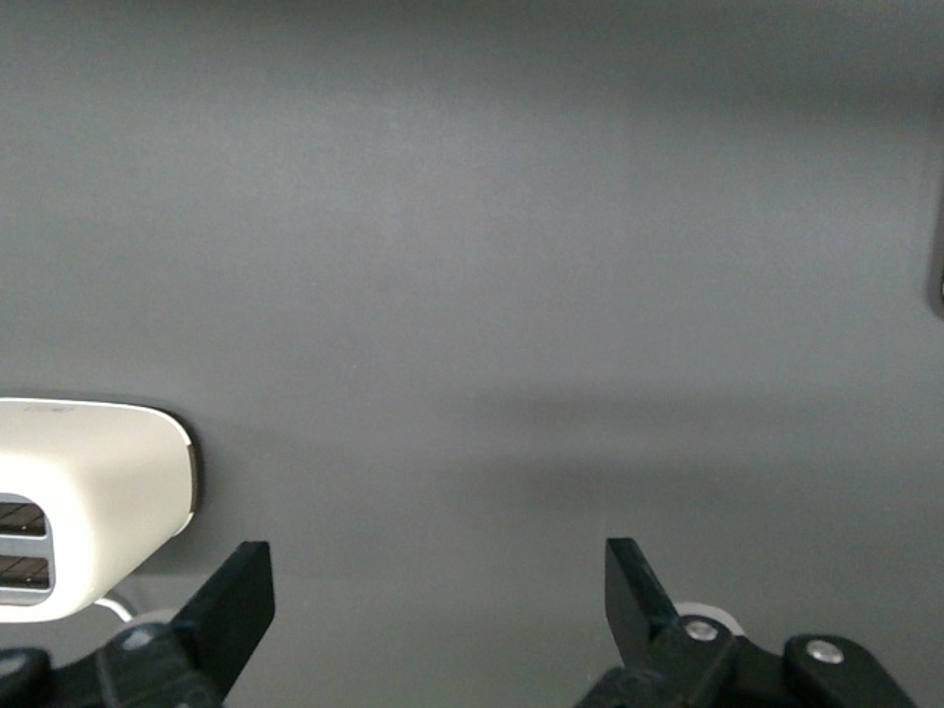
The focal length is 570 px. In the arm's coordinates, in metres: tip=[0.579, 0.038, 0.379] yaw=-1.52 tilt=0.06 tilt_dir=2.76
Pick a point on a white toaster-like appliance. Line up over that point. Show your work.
White toaster-like appliance: pixel (89, 472)
Going straight down, the gripper lands at: (475, 369)
Error right in the image ≈ -0.286 m
Error up in the image ≈ -0.051 m
Image right, in the arm's axes = (cos(yaw), sin(yaw)) = (cos(-1.52), sin(-1.52)) = (0.051, -0.999)
Image up, in the arm's axes = (-sin(yaw), cos(yaw)) = (0.999, 0.051)
Move = error right × image right + error up × image up = -0.286 × (0.051, -0.999) + (-0.051) × (0.999, 0.051) = (-0.066, 0.283) m
Goal = tip + move = (0.579, 0.038) + (-0.066, 0.283) = (0.513, 0.321) m
Length of the move = √((-0.066)² + 0.283²) = 0.291 m
Already lined up (within 0.02 m)? 0.291 ≥ 0.02, so no
